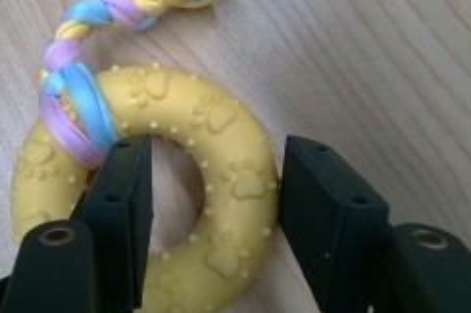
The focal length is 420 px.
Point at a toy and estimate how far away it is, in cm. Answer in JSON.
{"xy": [154, 100], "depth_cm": 9.4}
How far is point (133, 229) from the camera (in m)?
0.072
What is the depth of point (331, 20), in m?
0.125
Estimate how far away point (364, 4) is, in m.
0.126
